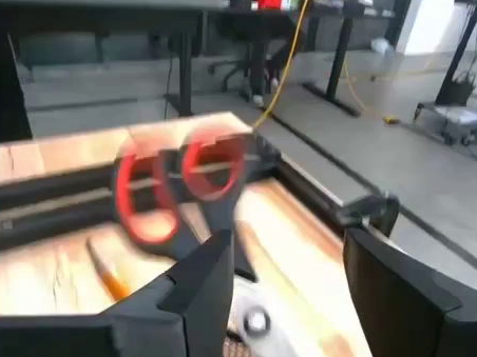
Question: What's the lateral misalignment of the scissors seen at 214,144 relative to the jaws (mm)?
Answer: left by 68 mm

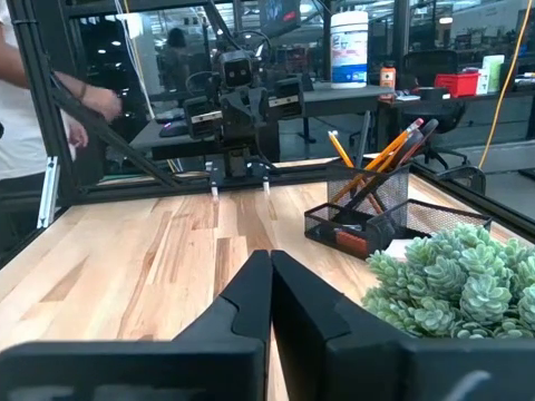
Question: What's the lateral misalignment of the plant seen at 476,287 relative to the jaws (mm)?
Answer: right by 107 mm

